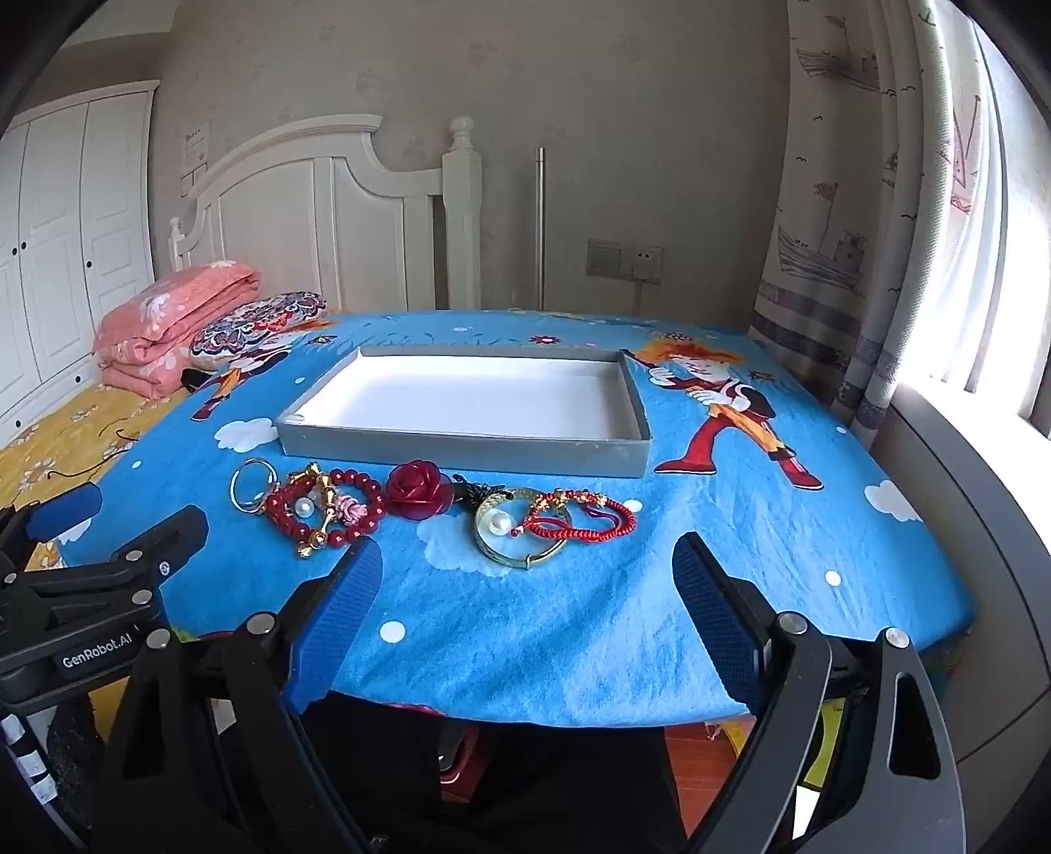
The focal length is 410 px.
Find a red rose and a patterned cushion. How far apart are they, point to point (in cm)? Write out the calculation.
Red rose: pixel (418, 491), depth ≈ 24.2 cm
Patterned cushion: pixel (238, 330), depth ≈ 70.5 cm
Gap across the image ≈ 62.8 cm
Depth gap = 70.5 − 24.2 = 46.3 cm
Distance = √(gap across the image² + depth gap²) = √(62.8² + 46.3²) = 78.0 cm
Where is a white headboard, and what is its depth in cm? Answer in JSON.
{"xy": [301, 203], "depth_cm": 93.9}
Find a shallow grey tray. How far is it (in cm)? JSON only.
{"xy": [563, 410], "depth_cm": 36.2}
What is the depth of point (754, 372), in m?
0.471
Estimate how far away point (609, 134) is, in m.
0.721
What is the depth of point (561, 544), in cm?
22.3
